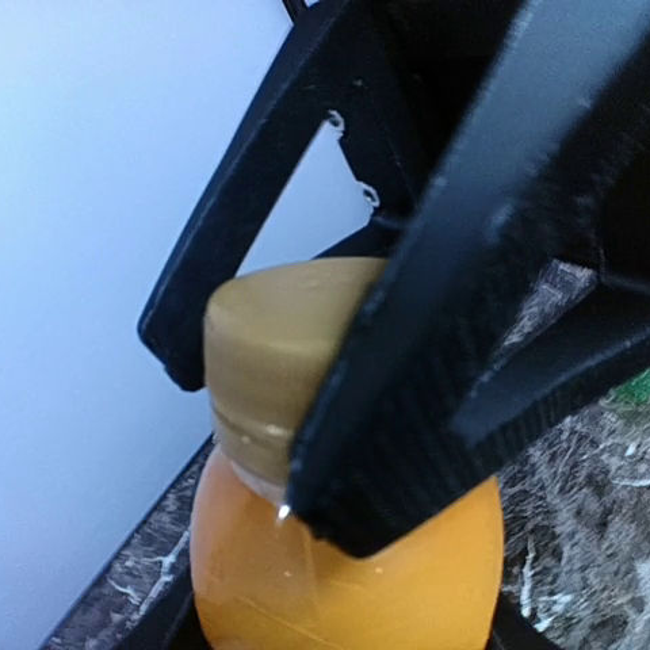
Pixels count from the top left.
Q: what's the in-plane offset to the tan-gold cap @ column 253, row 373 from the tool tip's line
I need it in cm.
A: Left 1.0 cm; up 6.1 cm
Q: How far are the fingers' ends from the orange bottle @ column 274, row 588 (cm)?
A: Around 4.1 cm
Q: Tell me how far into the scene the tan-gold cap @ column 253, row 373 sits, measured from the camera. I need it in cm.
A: Around 5.3 cm
